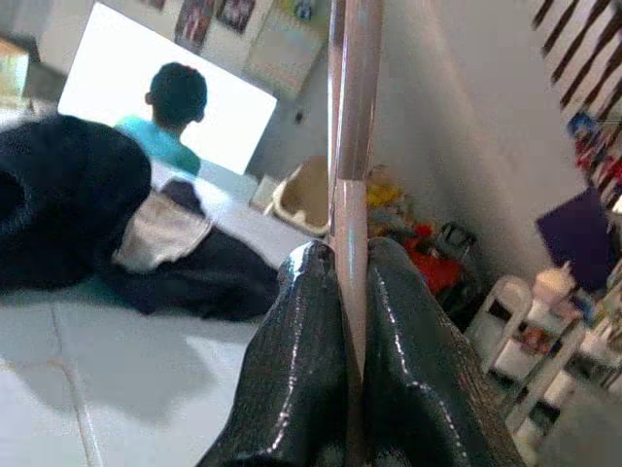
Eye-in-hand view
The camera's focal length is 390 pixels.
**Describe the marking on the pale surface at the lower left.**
Thin lines, like tile joints

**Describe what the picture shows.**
A dark gripper holds a long, thin pinkish object upright in a cluttered room, with dark clothing on a pale surface and a person in front of a bright white rectangle behind.

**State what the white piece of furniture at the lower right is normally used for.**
Sitting on

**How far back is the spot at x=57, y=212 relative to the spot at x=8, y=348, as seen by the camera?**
About 4 centimetres

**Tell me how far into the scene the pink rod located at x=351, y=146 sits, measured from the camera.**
About 9 centimetres

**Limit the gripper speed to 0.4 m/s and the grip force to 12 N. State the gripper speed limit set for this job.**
0.4 m/s

